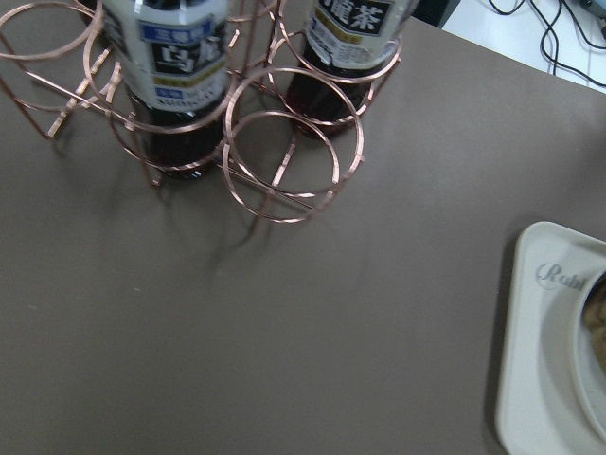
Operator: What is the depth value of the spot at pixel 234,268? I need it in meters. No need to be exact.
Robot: I'd say 0.36m.
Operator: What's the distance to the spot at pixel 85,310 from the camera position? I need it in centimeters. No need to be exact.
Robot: Maybe 33cm.
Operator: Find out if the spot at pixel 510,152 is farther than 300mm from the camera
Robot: Yes
